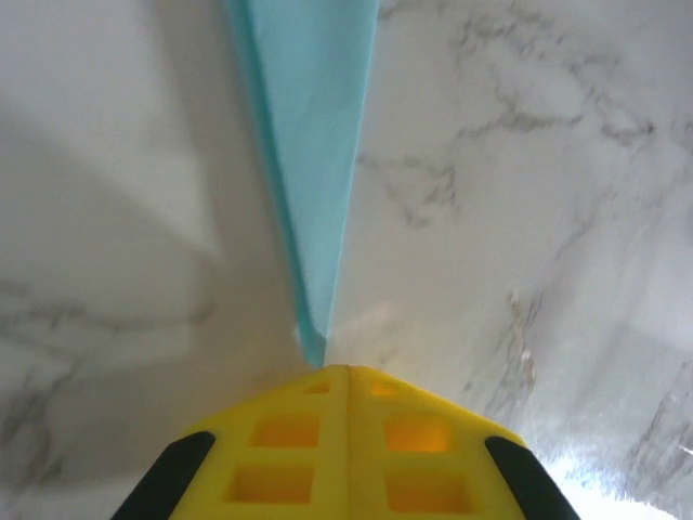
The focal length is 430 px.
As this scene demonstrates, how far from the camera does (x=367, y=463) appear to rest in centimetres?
5.7

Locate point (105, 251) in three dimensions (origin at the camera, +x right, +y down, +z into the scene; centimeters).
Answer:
(-3.8, -0.1, 6.7)

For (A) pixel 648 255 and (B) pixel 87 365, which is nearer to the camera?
(B) pixel 87 365

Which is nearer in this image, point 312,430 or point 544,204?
point 312,430

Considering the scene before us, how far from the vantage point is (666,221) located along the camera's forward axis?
15.0cm

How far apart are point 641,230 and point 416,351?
0.099 meters

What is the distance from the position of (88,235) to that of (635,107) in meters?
0.152

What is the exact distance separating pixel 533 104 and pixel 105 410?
0.117 metres

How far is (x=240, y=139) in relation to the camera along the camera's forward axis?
0.245 ft

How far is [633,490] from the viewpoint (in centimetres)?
17.2

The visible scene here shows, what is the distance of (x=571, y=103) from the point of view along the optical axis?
0.115 m

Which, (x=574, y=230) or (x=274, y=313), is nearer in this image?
(x=274, y=313)

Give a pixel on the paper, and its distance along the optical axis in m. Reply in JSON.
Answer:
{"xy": [314, 130], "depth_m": 0.081}

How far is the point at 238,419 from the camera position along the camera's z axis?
0.221 ft

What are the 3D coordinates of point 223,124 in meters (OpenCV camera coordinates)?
(-0.021, -0.023, 0.073)

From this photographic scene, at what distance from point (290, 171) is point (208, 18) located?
1.11 inches

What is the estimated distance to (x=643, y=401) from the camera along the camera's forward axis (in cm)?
16.4

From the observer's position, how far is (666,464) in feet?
0.600
